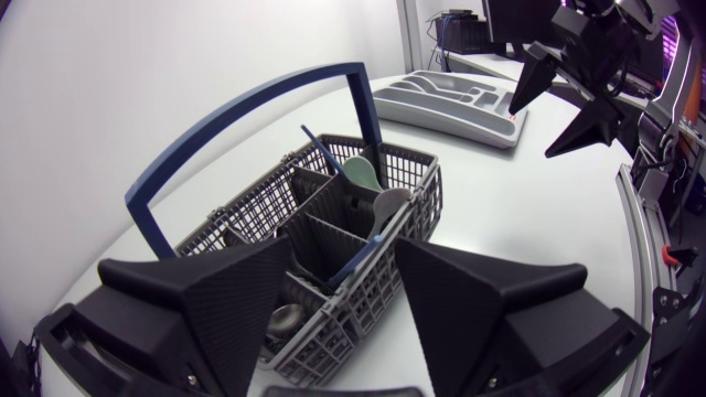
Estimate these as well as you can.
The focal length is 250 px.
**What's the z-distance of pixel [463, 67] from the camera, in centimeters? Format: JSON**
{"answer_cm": 111}

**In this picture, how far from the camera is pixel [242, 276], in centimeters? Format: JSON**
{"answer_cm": 6}

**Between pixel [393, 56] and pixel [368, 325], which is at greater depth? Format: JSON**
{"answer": "pixel [393, 56]"}

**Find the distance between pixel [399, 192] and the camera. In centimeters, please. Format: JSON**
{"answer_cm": 19}

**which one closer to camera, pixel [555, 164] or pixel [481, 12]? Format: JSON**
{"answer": "pixel [555, 164]"}

